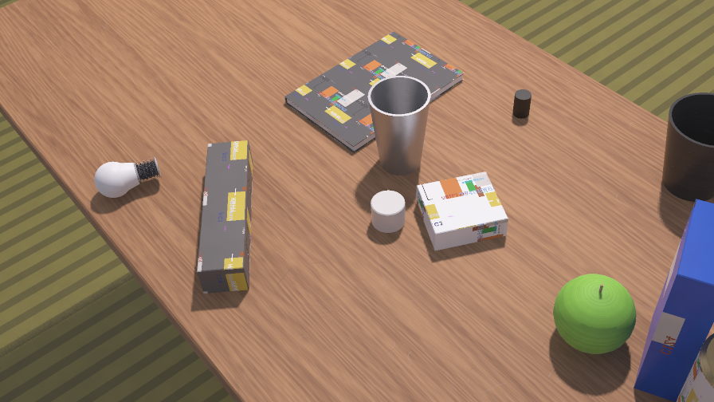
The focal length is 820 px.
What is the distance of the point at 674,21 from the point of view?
2.38 metres

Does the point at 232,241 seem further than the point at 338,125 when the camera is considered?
No

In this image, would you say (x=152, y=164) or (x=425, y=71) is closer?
(x=152, y=164)

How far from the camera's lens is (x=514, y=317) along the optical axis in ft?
2.69

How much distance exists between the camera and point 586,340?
0.75m

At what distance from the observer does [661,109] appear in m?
2.12

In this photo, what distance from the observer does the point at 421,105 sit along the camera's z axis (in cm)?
93.2

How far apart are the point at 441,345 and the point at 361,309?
91 mm

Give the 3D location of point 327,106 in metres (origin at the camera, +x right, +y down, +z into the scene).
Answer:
(-0.038, -0.120, 1.036)

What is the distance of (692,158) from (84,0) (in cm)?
90.3

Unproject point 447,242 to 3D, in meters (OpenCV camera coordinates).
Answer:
(0.097, 0.045, 0.876)

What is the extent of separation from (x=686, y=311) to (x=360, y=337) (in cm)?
30.7

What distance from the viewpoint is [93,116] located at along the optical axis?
1065 millimetres

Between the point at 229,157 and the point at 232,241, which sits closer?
the point at 232,241

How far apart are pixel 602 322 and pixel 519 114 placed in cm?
35.1

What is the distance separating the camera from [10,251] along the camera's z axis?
190.9 centimetres

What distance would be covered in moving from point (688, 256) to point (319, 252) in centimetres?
38.9

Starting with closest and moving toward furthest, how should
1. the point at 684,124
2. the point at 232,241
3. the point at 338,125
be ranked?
the point at 232,241, the point at 684,124, the point at 338,125

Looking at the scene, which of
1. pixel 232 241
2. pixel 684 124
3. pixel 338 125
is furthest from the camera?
pixel 338 125

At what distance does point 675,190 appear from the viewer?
2.991 ft

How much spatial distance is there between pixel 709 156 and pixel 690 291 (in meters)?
0.26

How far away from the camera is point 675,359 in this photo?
70.4 centimetres

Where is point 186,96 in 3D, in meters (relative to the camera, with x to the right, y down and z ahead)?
(-0.225, -0.139, 1.083)
